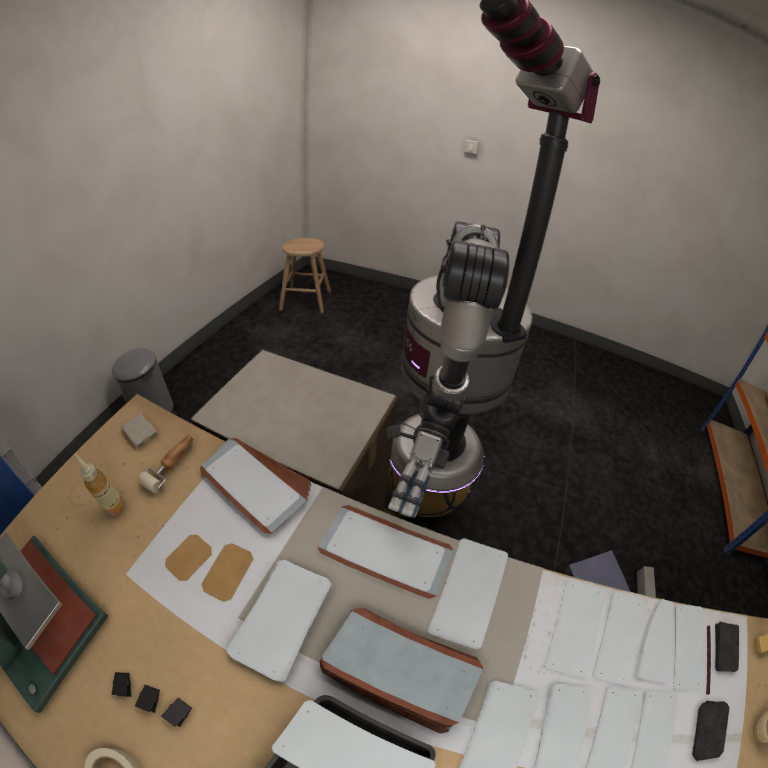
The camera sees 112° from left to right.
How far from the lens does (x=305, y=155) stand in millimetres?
2674

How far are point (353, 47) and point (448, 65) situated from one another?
692 mm

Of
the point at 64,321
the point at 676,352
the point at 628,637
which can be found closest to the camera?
the point at 628,637

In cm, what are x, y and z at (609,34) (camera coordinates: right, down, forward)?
(132.1, -204.7, 136.5)

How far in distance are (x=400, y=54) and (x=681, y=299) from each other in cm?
254.4

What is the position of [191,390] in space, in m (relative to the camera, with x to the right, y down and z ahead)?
(-1.107, 0.037, 2.073)

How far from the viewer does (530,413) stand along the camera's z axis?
2.11 meters

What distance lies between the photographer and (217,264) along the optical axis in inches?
90.63

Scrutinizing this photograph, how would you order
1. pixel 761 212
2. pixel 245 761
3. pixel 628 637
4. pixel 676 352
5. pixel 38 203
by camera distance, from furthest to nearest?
pixel 676 352
pixel 761 212
pixel 38 203
pixel 628 637
pixel 245 761

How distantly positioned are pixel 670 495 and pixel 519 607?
168.5cm

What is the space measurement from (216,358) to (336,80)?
6.979 ft

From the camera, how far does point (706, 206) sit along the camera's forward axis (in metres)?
1.73

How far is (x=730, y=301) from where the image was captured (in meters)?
1.97

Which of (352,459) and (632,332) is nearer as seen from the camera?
(352,459)

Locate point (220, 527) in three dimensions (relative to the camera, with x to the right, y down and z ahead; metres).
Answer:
(-0.341, 0.299, 0.732)

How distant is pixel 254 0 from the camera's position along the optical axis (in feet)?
4.82

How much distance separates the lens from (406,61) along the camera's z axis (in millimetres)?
1966

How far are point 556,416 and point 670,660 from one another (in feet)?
5.53

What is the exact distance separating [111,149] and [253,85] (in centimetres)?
109.2

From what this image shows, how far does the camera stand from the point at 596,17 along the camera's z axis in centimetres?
132.6

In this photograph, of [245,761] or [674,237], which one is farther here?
[674,237]

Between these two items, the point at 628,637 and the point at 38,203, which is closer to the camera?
the point at 628,637

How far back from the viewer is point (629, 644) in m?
0.56
